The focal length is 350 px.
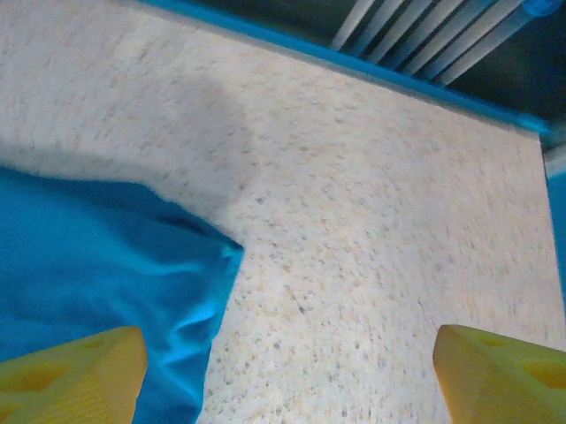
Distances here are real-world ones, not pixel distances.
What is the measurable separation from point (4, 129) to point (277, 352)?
0.624 feet

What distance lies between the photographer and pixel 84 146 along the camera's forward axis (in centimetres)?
19.1

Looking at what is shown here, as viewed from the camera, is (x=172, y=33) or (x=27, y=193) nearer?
(x=27, y=193)

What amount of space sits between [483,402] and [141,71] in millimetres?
230

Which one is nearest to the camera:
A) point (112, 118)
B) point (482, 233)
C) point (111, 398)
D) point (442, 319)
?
point (111, 398)

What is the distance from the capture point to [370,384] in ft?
0.711

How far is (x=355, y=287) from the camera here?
0.228m

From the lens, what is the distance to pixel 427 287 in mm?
249

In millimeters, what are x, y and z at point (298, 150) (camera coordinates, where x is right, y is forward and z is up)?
(10, 238, 45)

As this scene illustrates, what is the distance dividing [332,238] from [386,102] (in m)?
0.126

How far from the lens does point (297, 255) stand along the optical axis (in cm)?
22.0

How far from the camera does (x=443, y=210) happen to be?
27.1cm

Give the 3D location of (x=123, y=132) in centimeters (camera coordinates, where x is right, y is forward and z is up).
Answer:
(-9.4, 20.0, 4.9)

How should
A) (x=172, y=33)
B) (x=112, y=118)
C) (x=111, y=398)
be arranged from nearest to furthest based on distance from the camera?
(x=111, y=398)
(x=112, y=118)
(x=172, y=33)

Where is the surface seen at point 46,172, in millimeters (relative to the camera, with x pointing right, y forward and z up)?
(-126, 181, 23)

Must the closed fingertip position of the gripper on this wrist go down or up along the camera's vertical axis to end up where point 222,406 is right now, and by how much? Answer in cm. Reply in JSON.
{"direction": "down", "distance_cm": 6.8}

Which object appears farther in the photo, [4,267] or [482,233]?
[482,233]

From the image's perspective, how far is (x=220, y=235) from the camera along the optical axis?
204mm

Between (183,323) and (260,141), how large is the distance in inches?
4.83

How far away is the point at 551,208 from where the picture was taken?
0.345m

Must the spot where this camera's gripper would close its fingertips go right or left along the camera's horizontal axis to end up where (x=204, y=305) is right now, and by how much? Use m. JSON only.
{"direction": "left", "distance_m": 0.042}

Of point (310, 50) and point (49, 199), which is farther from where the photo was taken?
point (310, 50)

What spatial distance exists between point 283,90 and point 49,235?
17.0 centimetres

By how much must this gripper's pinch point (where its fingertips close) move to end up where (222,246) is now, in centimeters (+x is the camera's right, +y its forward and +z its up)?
(-3.6, 10.2, 1.7)

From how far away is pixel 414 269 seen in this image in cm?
24.9

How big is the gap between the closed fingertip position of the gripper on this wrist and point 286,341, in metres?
0.118

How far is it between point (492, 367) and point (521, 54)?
305 millimetres
